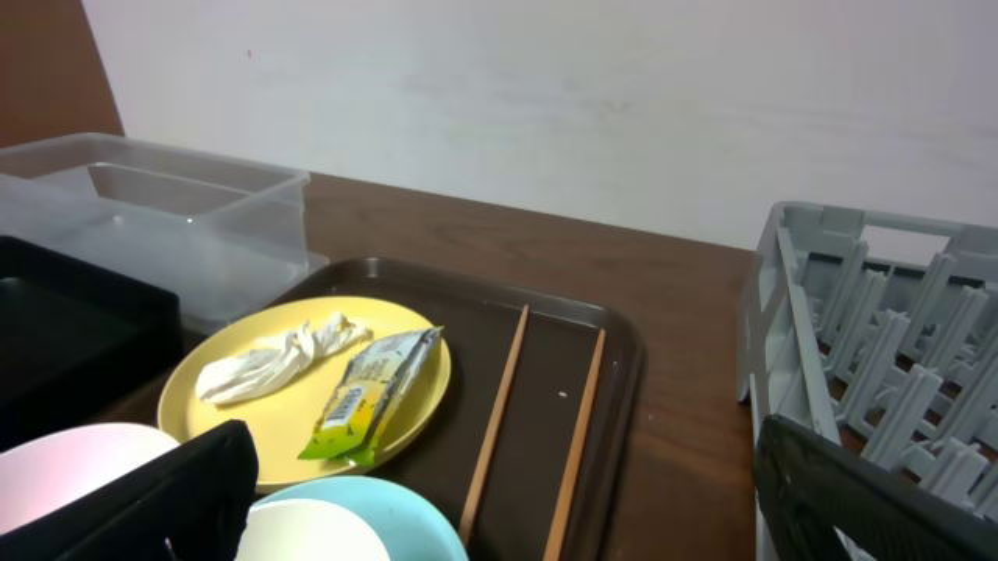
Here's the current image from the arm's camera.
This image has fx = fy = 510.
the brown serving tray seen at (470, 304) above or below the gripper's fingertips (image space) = above
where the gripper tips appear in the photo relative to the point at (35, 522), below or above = above
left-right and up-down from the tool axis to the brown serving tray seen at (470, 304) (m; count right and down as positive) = -0.024, 0.137
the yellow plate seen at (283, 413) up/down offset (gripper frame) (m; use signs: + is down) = 0.146
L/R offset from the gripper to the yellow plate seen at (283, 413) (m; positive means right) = -0.139
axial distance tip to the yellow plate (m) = 0.190
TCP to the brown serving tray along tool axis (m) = 0.329
